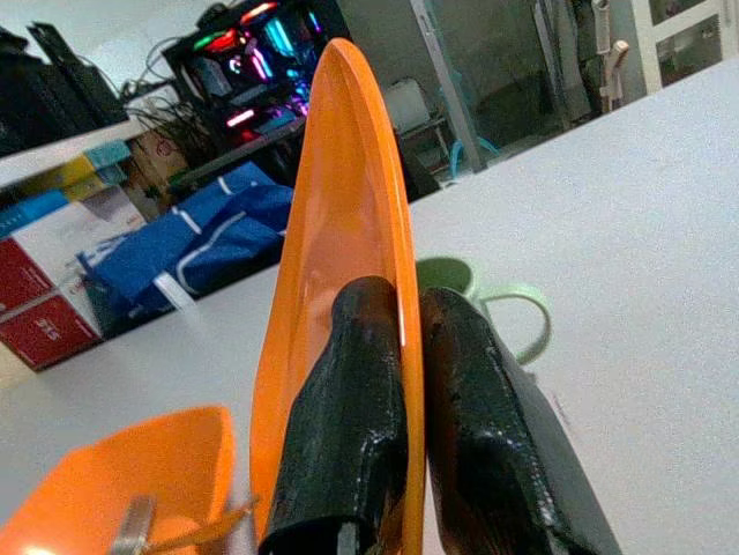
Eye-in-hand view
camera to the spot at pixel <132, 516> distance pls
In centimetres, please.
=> Roughly 31 centimetres
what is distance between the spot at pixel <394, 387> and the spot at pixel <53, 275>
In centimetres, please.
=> Roughly 86 centimetres
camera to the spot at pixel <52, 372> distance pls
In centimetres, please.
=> Roughly 74 centimetres
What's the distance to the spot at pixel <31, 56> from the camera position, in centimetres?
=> Roughly 97 centimetres
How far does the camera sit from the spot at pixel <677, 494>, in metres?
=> Roughly 0.20 metres
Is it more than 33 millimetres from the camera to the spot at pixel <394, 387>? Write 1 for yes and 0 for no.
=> 1
